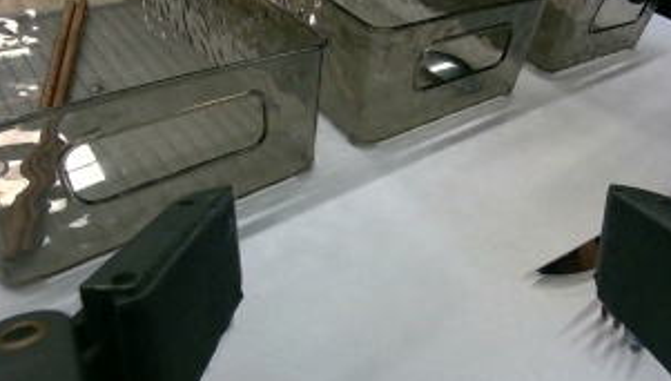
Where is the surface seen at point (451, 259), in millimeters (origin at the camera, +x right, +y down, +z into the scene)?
(57, 34, 233)

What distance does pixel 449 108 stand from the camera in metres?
0.32

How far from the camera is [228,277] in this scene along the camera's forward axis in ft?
0.32

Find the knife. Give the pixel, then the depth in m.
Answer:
(578,257), 0.236 m

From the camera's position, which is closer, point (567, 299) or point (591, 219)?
point (567, 299)

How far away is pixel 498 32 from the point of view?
1.047 ft

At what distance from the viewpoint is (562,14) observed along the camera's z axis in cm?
34.7

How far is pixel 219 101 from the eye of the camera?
0.667ft

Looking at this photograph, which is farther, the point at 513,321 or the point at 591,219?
the point at 591,219

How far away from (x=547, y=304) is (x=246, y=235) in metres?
0.14

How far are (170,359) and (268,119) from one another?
16.3 cm

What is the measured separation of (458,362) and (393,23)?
316 millimetres

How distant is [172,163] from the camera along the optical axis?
260 millimetres

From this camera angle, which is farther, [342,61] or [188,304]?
[342,61]

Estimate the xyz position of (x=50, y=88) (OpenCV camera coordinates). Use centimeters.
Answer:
(-16.5, -6.0, 29.4)

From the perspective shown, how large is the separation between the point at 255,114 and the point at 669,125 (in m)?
0.30

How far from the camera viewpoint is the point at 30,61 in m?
0.33

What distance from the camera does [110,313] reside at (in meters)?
0.07
